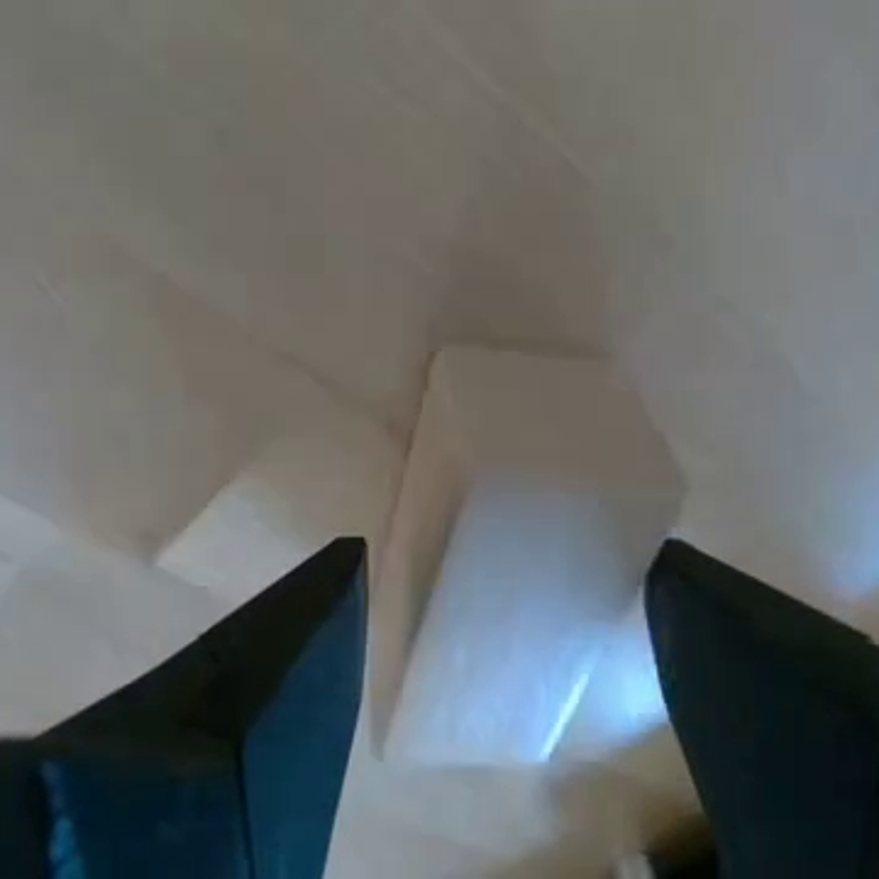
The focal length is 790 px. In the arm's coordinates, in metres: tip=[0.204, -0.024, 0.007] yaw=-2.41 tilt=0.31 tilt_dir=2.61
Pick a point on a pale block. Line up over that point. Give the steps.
Pale block: at (543, 489)
Spot straight below the gripper: (512, 570)
Error right in the image ≈ 0.003 m
Error up in the image ≈ 0.018 m
Image right, in the arm's axes = (cos(yaw), sin(yaw)) = (cos(-2.41), sin(-2.41)) = (-0.744, -0.668)
Image up, in the arm's axes = (-sin(yaw), cos(yaw)) = (0.668, -0.744)
Move = error right × image right + error up × image up = 0.003 × (-0.744, -0.668) + 0.018 × (0.668, -0.744) = (0.010, -0.015) m
New position = tip + move = (0.204, -0.024) + (0.010, -0.015) = (0.214, -0.039) m
Length of the move = √(0.010² + (-0.015)²) = 0.018 m
Already lined up (within 0.02 m)? 0.018 < 0.02, so yes
